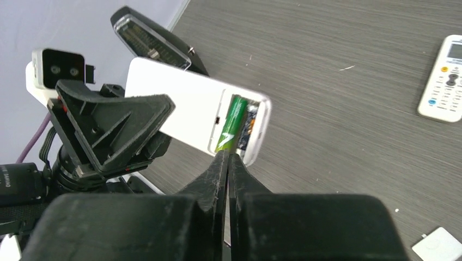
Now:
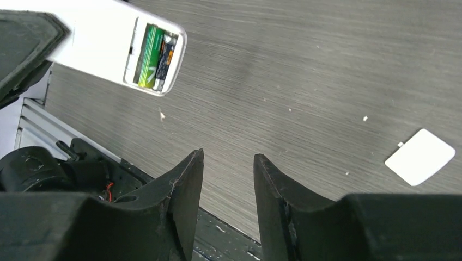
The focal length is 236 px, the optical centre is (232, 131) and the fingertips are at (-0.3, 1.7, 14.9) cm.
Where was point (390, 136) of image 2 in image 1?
[416, 227]
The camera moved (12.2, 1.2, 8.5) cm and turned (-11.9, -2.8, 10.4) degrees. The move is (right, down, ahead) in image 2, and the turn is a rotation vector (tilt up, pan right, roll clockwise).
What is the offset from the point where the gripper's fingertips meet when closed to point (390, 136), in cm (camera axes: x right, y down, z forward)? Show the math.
Match in image 1: (416, 227)
Lens distortion: small
With the camera's turn undone = (416, 227) rotated by (11.9, 2.8, -10.4) degrees = (436, 142)
Parallax in x = 436 − 390 = 46 px
Pixels from centre = 436 − 232 = 204 px
Depth = (focal length × move right − pixels from centre × move ahead) / parallax = (236 × 12.2 − 204 × 8.5) / 46 = (2879.2 − 1734) / 46 = 1145.2 / 46 = 24.9 cm
Right of the camera ≈ 16.8 cm
Down from the camera ≈ 0.6 cm
From the fingertips = (right, down, depth) − fingertips = (16.8, 0.6, 24.9) − (-0.3, 1.7, 14.9) = (17.1, -1.1, 10.0) cm
If I closed now, would that point be between the fingertips? no
